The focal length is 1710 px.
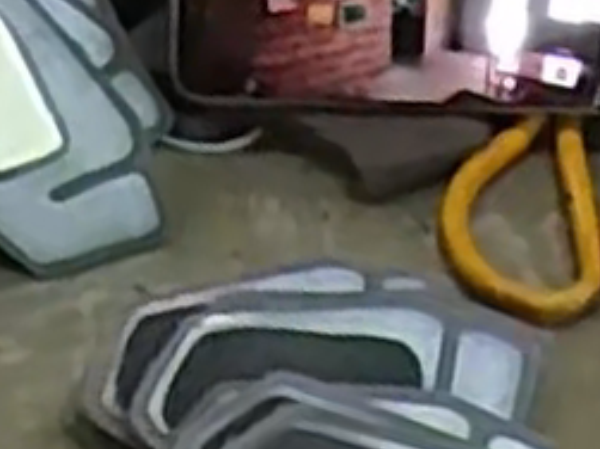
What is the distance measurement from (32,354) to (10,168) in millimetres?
62

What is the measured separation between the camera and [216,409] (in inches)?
17.52

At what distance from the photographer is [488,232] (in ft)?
1.818

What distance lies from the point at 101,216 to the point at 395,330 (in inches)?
4.78

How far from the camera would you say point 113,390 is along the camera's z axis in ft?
1.555

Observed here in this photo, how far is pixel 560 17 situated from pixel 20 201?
18.6 cm

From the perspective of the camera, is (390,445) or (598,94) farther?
(598,94)

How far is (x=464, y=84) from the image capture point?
572 millimetres

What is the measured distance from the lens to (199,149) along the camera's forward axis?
591mm

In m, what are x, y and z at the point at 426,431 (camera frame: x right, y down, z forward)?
(0.033, 0.054, 0.446)

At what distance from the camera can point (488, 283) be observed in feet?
1.740

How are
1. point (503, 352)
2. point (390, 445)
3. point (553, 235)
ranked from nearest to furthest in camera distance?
point (390, 445) < point (503, 352) < point (553, 235)

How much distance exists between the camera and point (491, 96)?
0.573 meters

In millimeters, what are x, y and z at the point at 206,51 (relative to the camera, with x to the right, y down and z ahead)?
(-31, -58, 577)

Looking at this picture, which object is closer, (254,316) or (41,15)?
(254,316)

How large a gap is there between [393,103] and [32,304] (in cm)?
13.5

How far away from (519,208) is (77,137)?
146 mm

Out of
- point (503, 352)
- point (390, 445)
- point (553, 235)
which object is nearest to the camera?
point (390, 445)

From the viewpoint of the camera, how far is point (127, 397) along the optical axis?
1.540 ft

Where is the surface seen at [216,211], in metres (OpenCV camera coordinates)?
(-0.027, -0.004, 0.570)

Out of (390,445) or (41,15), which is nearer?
(390,445)

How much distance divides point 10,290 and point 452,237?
141 mm

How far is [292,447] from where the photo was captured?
0.437 metres
